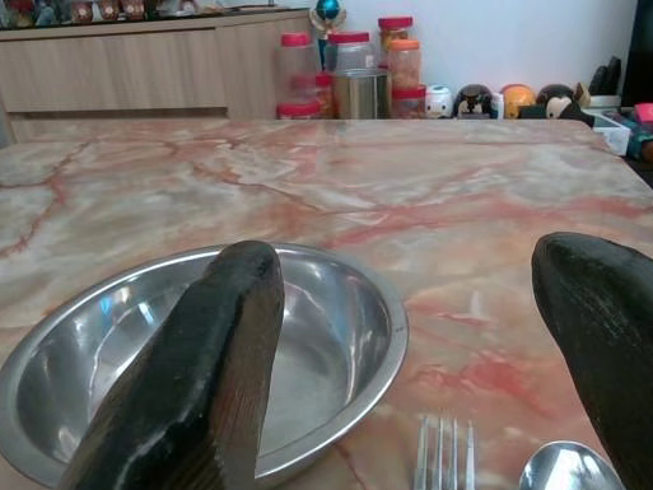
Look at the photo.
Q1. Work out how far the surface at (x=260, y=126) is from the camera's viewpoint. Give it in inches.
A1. 33.2

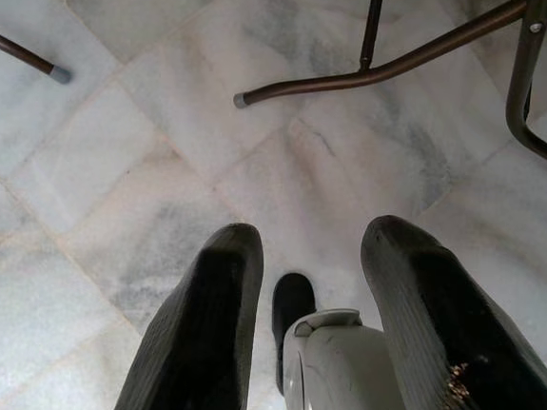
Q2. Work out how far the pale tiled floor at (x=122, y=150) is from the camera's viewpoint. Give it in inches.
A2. 27.7

